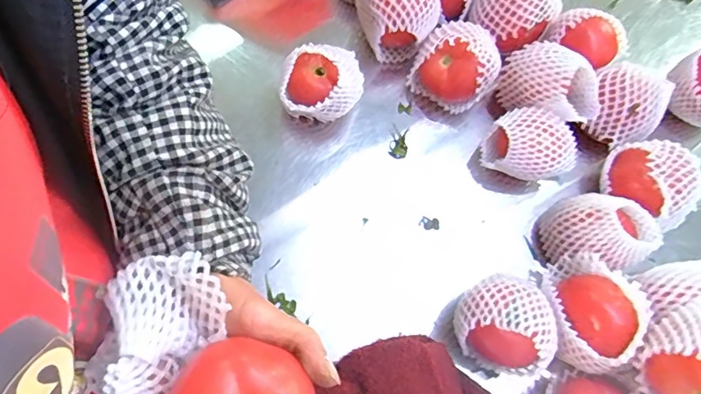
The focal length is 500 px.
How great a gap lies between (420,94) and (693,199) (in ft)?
0.87

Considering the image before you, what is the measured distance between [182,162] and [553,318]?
1.018ft

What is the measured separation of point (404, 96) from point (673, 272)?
29.0 cm

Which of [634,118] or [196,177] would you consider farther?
[634,118]

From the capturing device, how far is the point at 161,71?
0.29 meters

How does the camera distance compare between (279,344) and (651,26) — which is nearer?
(279,344)

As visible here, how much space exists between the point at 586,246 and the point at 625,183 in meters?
0.08

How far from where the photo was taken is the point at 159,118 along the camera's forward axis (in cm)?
29.6

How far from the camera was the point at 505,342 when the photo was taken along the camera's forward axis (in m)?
0.42

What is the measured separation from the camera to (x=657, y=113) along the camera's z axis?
51.3cm

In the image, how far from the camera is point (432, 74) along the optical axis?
530mm

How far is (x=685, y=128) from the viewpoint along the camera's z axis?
1.893 ft

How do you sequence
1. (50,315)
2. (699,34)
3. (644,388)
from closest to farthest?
1. (50,315)
2. (644,388)
3. (699,34)

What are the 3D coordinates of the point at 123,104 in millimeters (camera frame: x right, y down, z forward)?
(-138, -56, 289)

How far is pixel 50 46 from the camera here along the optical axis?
0.17 meters

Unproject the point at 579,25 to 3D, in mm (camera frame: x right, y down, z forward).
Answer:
(233, -177, 532)

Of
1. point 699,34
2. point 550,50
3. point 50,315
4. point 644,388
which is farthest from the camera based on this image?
point 699,34

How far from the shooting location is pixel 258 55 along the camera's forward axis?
56.1 centimetres

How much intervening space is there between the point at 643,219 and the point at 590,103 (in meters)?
0.12

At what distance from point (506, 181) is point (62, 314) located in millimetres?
432

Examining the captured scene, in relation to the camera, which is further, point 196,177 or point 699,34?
point 699,34

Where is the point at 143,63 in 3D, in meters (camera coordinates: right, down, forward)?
(-0.126, -0.081, 0.290)

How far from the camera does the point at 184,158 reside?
29.8cm
